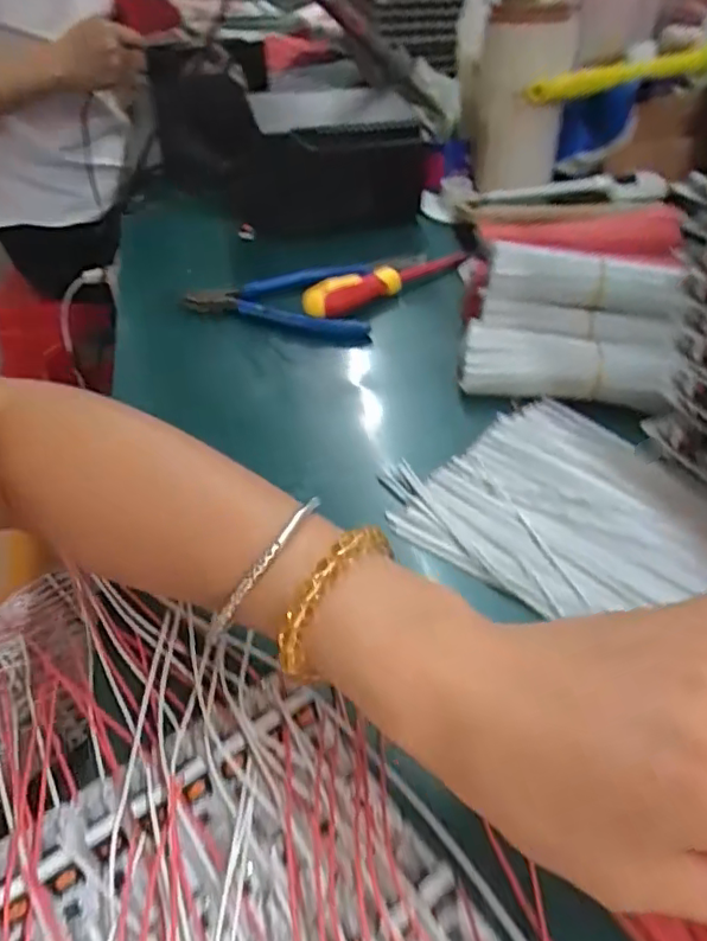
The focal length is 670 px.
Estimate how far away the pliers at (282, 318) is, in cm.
49.2
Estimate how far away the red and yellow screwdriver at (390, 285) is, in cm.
49.1
